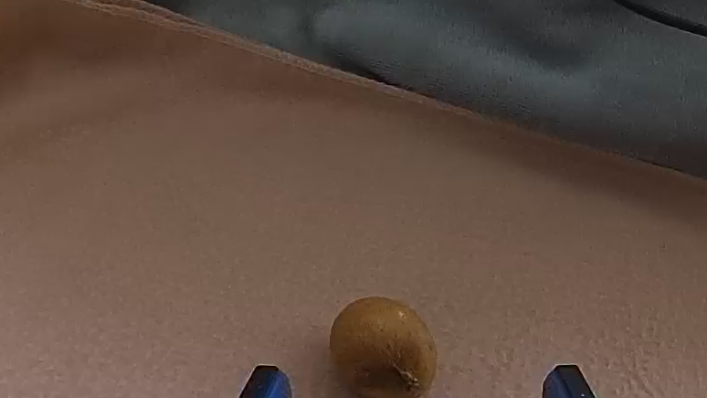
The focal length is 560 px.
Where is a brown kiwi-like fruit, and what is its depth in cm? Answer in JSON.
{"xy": [385, 357], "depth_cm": 13.6}
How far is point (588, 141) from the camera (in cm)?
23.7
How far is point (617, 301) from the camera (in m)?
0.198
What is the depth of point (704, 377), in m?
0.184
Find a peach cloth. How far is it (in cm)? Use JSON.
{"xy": [136, 204], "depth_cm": 17.0}
